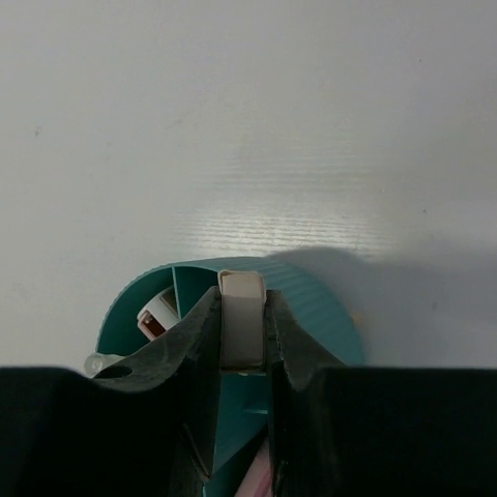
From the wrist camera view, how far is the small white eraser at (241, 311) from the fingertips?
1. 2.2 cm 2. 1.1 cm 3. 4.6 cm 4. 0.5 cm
1
